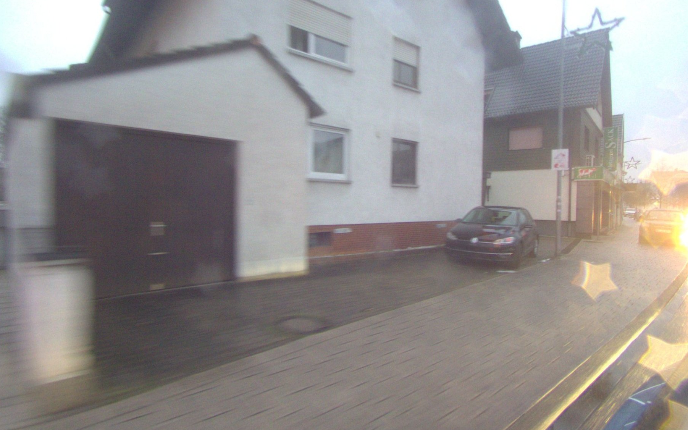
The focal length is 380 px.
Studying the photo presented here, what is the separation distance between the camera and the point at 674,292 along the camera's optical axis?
7267 millimetres

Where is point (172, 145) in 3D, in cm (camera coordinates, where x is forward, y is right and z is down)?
(564, -258, -100)

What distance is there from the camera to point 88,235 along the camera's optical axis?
4.96 meters

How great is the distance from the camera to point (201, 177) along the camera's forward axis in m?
5.97

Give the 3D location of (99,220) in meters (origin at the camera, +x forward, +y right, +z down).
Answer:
(5.02, -3.29, 0.07)

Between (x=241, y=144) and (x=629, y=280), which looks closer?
(x=241, y=144)

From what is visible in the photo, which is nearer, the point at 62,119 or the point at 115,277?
the point at 62,119

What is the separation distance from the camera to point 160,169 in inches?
218

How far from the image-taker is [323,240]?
969 centimetres

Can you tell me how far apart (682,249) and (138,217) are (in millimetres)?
18911

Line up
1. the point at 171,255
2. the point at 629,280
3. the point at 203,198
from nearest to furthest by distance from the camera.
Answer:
the point at 171,255
the point at 203,198
the point at 629,280

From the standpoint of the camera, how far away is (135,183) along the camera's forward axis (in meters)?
5.33

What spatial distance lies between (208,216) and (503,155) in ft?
62.8

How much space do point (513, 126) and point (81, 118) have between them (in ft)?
69.2

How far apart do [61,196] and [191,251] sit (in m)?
1.84

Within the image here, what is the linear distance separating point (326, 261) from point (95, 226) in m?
4.90

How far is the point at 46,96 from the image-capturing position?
4.49m

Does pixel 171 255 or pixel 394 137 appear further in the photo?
pixel 394 137

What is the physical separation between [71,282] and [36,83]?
2372mm

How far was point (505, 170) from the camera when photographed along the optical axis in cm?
2135

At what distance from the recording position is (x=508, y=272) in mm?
8319

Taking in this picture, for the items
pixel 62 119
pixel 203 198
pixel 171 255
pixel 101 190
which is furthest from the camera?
pixel 203 198

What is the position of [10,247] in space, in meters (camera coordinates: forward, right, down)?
(4.25, -3.81, 0.35)
